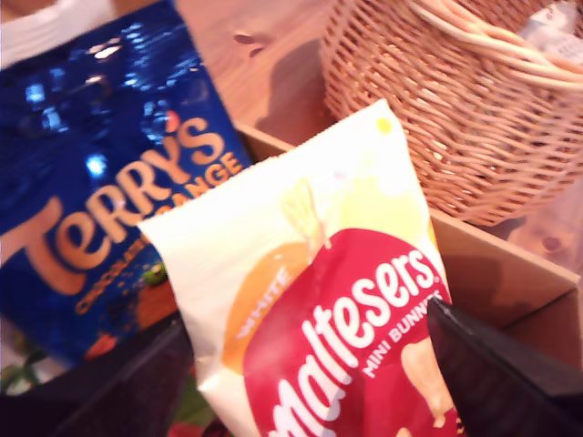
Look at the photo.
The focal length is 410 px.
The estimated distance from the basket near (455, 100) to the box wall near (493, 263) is 0.080 m.
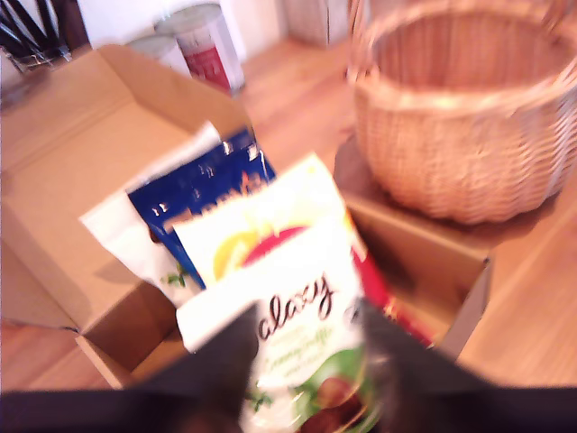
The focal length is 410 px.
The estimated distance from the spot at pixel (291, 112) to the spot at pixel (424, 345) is 0.385 m.
